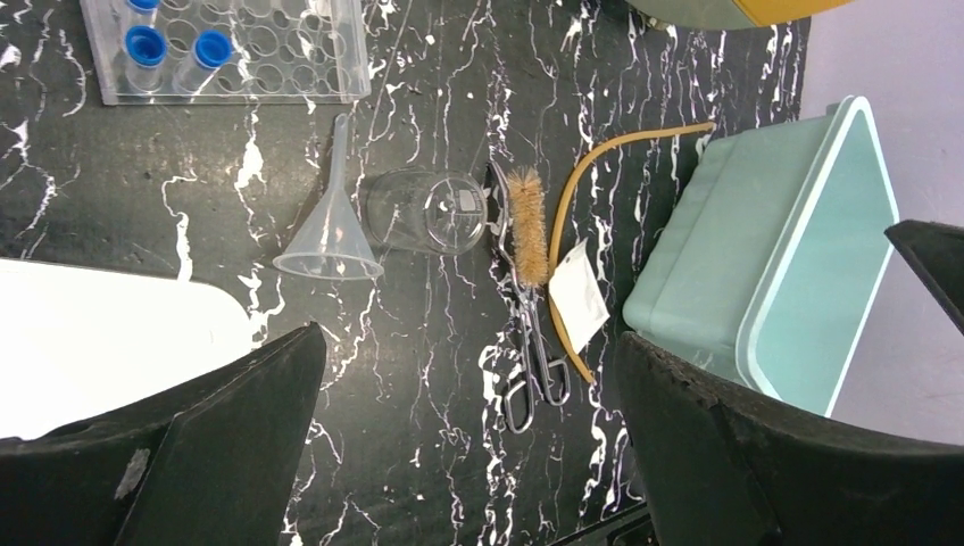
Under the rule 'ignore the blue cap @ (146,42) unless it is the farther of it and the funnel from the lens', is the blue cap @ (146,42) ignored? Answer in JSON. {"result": "yes"}
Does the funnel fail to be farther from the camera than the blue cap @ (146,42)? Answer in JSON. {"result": "no"}
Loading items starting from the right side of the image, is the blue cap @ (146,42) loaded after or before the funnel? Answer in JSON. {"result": "after"}
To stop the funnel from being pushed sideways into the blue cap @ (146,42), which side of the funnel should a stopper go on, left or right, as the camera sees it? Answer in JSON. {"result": "left"}
